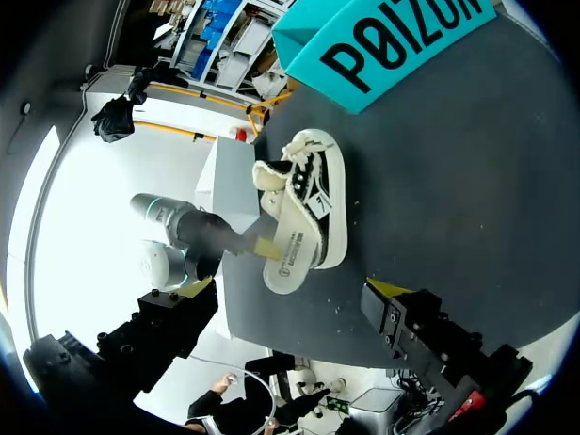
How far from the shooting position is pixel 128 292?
3.543 ft

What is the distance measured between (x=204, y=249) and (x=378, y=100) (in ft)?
1.23

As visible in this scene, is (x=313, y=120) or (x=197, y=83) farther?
(x=197, y=83)

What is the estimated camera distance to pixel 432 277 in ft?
0.60

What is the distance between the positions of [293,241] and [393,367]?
245mm

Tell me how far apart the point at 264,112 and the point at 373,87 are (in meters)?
2.22

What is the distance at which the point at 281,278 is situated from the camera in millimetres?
275

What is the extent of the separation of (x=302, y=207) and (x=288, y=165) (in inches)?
2.92

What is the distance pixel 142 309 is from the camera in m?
0.06

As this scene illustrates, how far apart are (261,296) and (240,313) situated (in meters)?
0.19

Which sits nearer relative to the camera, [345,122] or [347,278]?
[347,278]

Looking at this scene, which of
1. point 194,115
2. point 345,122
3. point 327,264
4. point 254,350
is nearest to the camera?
point 327,264

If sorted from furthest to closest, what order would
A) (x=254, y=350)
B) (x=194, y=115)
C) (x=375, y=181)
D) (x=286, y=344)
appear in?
(x=194, y=115) > (x=254, y=350) > (x=286, y=344) > (x=375, y=181)

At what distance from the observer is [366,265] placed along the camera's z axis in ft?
0.88

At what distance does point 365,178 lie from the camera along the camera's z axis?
285 mm

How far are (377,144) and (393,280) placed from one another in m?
0.20

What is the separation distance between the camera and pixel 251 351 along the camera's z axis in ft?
5.13

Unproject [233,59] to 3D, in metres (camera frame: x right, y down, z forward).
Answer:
(-0.580, -1.615, 1.509)

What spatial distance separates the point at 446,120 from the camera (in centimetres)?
17.4

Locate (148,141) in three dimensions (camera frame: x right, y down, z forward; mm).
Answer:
(-1439, -758, 1534)

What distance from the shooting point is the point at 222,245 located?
30.8 cm

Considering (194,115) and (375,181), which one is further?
(194,115)

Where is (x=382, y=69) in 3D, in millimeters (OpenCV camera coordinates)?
(139, -220, 211)
